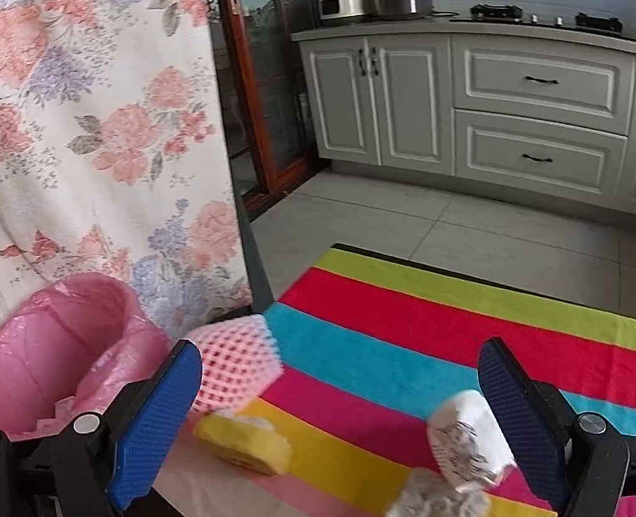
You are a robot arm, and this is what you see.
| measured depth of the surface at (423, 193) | 1.8m |
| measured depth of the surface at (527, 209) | 1.5m |
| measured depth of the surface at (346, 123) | 1.8m |
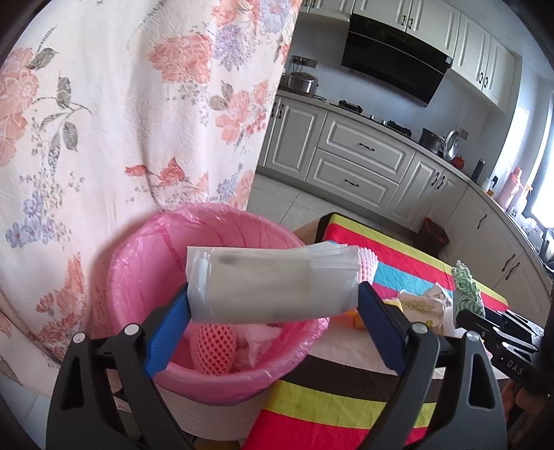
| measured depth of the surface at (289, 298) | 0.1m |
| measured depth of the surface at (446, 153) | 1.3m |
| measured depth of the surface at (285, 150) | 1.7m |
